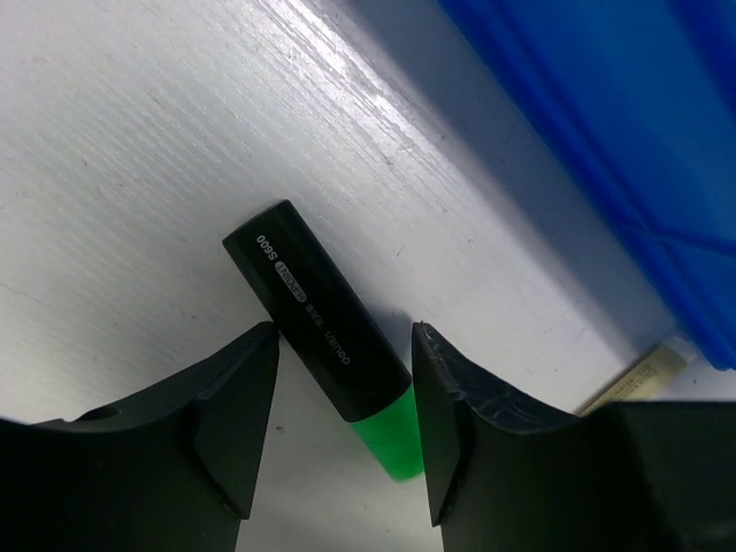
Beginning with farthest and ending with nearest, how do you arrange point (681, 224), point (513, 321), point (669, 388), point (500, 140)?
point (669, 388)
point (513, 321)
point (500, 140)
point (681, 224)

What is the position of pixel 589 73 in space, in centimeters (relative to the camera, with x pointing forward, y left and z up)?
(9.9, -5.1, 4.6)

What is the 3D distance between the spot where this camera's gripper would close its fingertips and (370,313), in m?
0.012

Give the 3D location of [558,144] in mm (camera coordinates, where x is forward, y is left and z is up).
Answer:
(140, -62, 42)

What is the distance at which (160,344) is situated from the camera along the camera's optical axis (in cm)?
14.7

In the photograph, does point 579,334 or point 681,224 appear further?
point 579,334

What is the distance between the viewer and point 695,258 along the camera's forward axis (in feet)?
0.411

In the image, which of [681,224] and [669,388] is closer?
[681,224]

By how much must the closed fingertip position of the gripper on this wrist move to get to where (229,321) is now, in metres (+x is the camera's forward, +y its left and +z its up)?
(-0.001, 0.037, 0.003)

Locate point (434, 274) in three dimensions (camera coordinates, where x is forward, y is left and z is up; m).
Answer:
(0.154, -0.025, 0.002)

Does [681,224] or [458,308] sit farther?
[458,308]

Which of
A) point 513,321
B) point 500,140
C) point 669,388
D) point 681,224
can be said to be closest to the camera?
point 681,224

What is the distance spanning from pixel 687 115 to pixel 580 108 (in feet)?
0.112

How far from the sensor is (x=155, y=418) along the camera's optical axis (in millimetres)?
69

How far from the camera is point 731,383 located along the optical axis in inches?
7.40

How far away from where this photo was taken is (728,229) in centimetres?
10.2

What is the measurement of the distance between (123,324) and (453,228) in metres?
0.111

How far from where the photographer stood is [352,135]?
0.136 m

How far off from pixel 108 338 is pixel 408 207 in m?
0.106

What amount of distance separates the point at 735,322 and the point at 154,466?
16.6 cm

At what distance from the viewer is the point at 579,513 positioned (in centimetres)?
4.2

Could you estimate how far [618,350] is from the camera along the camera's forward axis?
0.571ft

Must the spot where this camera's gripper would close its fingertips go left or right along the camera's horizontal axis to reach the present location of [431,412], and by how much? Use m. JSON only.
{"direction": "right", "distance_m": 0.022}

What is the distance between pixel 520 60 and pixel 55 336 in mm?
162

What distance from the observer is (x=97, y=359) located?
0.146 m

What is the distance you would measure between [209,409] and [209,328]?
69 millimetres

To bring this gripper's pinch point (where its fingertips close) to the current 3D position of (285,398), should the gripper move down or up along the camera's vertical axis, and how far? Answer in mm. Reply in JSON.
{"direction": "down", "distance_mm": 25}
